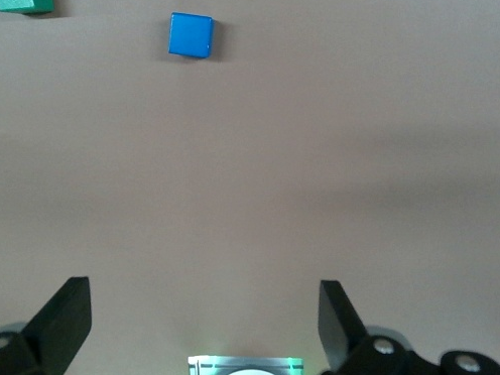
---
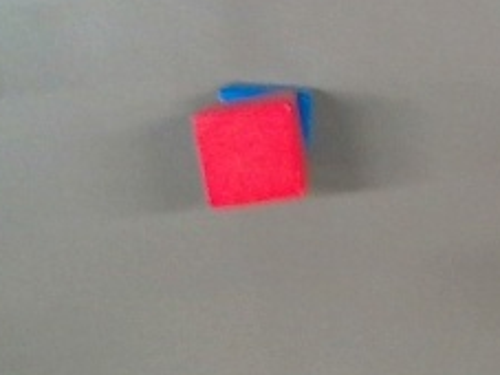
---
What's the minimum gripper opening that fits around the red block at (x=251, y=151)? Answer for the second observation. 5.3 centimeters
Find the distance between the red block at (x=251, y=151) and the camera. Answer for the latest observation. 42.5 centimeters
